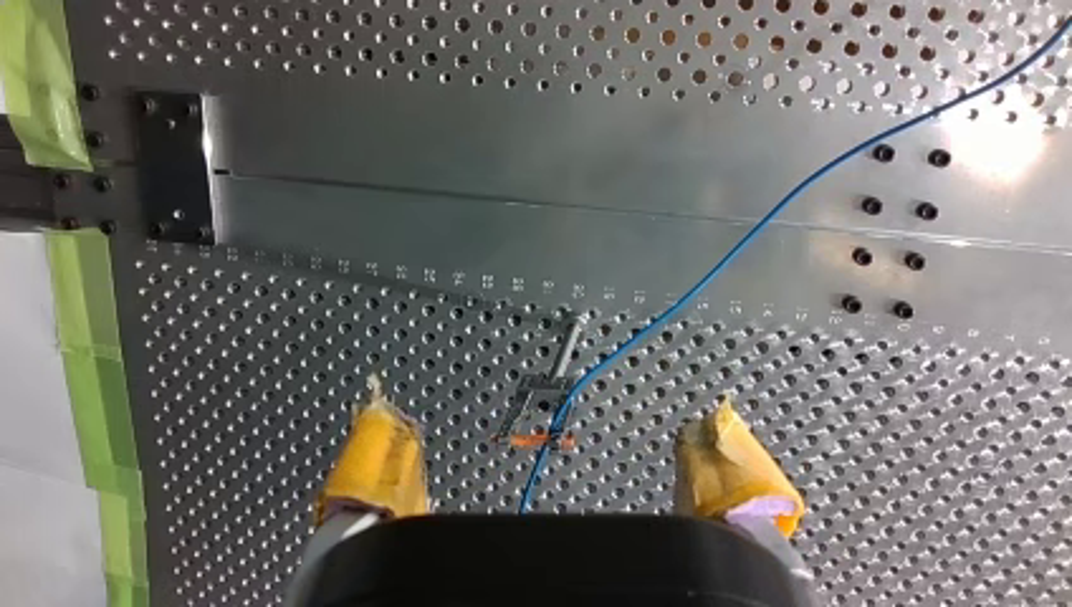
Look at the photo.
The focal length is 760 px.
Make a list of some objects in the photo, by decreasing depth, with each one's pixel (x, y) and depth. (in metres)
green tape: [79, 259], 0.544 m
green tape: [36, 77], 0.498 m
small metal clamp: [549, 390], 0.385 m

